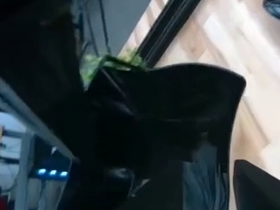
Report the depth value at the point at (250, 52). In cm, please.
About 40.6 cm
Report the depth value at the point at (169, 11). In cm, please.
About 62.8 cm
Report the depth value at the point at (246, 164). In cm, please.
About 9.6 cm
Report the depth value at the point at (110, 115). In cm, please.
About 17.3 cm
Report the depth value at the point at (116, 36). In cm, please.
About 342.0 cm
